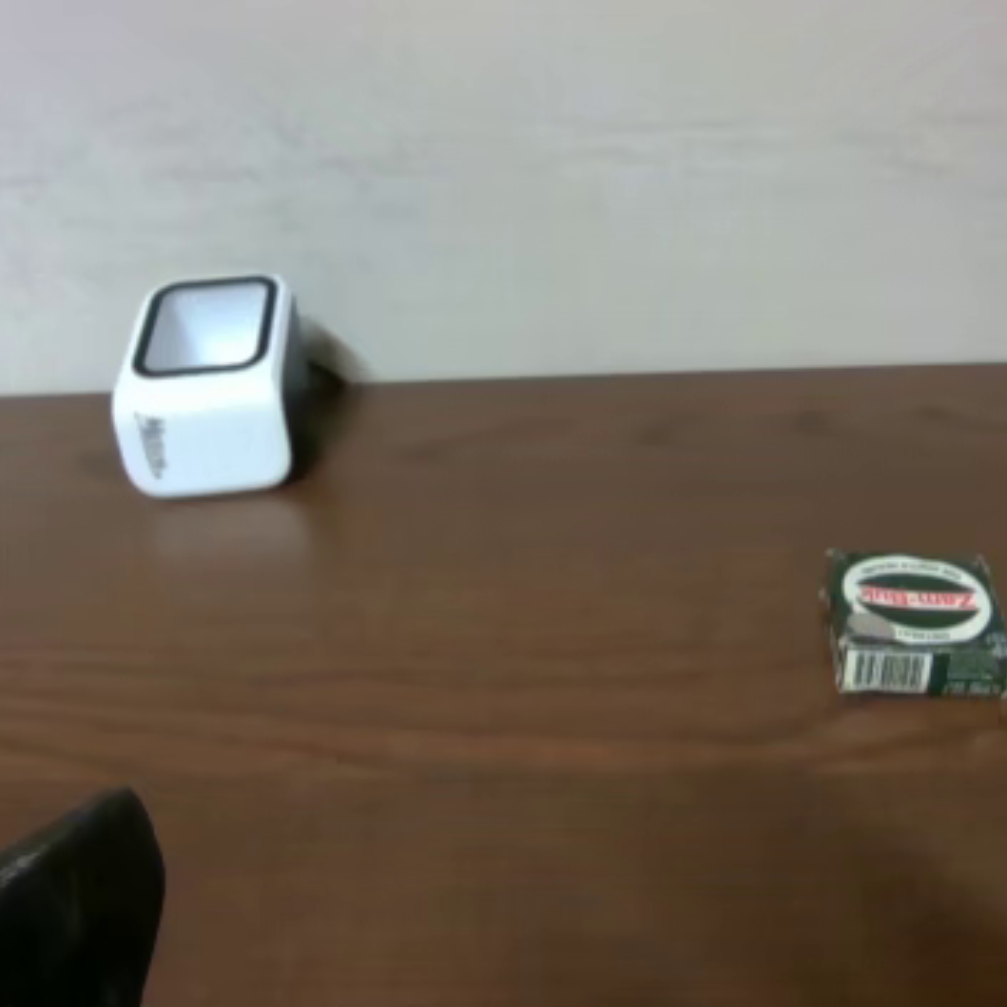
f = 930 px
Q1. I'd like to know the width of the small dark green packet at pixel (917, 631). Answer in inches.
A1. 2.5 in

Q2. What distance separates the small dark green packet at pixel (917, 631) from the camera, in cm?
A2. 34.2 cm

